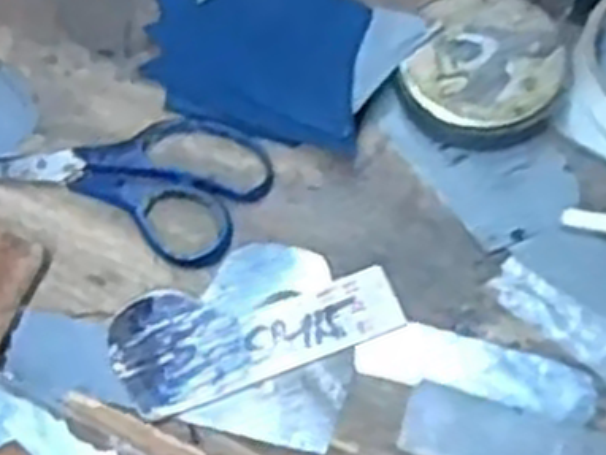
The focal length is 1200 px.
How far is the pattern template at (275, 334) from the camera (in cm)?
53.6
